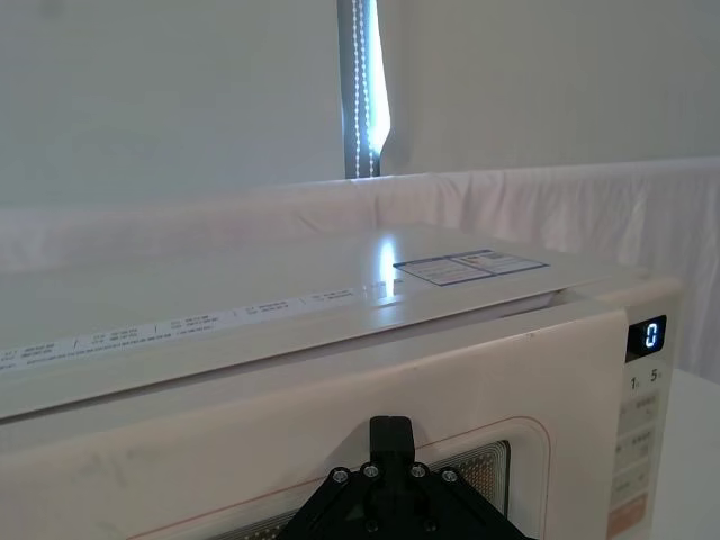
[request] Looking at this photo, would you say point (x=379, y=86) is nearer to the camera than point (x=560, y=30)? True or false?
[reply] true
[request] what is distance of point (x=431, y=122) to the camera
(Unit: mm) Leave out the unit.
[reply] 846
[request] Say whether point (x=561, y=359) sits closer to the lens than point (x=343, y=393) does. True or false?
[reply] false
[request] For this image, determine the depth of point (x=538, y=228). (Unit: mm) Leave out the unit.
[reply] 666
